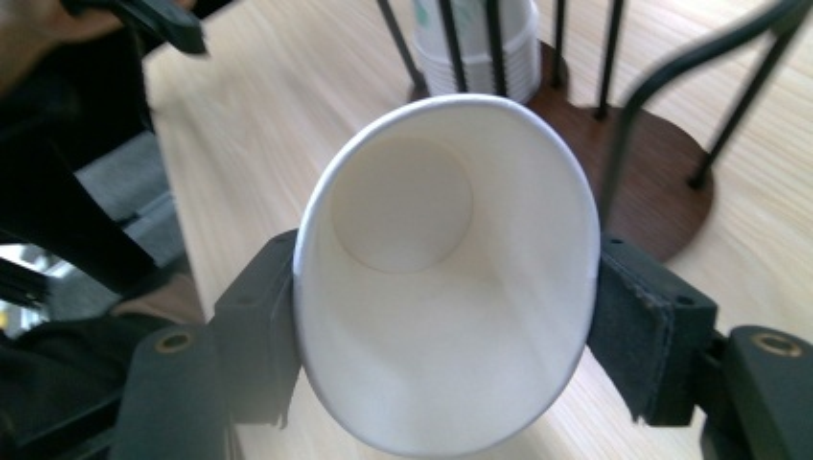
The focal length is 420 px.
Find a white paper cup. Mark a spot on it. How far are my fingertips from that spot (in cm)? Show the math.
Where the fingertips would meet: pixel (438, 253), depth ≈ 11.2 cm
White paper cup: pixel (447, 253), depth ≈ 16.2 cm
Forward = object depth - fingertip depth = 16.2 - 11.2 = 5.0 cm
Right of the fingertips ≈ 0.7 cm
Down from the fingertips ≈ 0.3 cm
Straight-line distance = √(forward² + right² + down²) = √(5.0² + 0.7² + 0.3²) = 5.1 cm
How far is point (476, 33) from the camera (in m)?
0.215
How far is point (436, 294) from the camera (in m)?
0.144
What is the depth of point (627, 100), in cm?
11.3
